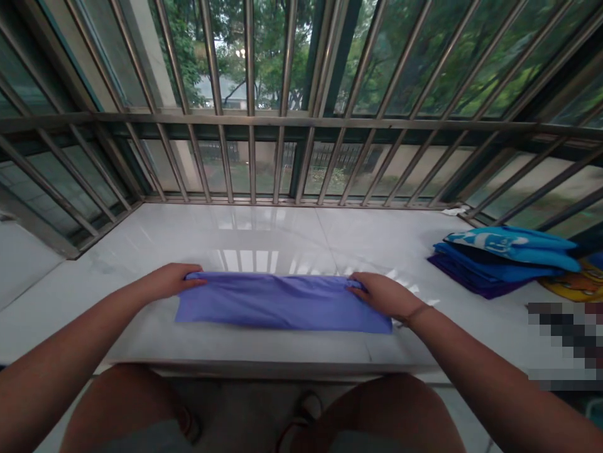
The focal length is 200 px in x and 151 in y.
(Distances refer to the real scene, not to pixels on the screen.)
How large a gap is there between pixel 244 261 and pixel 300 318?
3.153 ft

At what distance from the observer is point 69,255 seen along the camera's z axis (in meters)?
0.479

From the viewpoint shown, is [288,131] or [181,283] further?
[288,131]

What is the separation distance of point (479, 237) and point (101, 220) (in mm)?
1209

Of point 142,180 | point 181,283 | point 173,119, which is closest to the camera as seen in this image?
point 181,283

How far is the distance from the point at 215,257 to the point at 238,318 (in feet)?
3.118

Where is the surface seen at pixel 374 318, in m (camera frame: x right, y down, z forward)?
(0.153, 0.264, 0.473)

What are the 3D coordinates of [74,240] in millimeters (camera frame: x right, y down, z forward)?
(-723, 60, 503)

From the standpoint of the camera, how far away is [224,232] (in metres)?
1.022

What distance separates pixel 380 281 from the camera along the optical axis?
435mm

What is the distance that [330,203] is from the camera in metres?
0.934

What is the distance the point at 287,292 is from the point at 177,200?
28.74 inches

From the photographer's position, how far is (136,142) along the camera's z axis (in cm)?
56.2

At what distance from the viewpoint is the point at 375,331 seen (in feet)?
1.512

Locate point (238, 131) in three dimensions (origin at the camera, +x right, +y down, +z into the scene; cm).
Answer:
(-23.4, -46.3, 66.6)

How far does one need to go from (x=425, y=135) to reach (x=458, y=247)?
0.497 m

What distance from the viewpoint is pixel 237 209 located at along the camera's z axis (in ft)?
2.966

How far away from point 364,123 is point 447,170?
54.7 centimetres

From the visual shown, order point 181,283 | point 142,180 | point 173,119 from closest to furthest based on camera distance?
point 181,283 < point 173,119 < point 142,180

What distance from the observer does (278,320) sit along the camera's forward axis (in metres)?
0.433

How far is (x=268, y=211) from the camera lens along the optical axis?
3.050 ft

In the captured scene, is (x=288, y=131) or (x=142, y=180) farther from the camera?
(x=142, y=180)

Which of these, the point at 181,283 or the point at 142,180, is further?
the point at 142,180
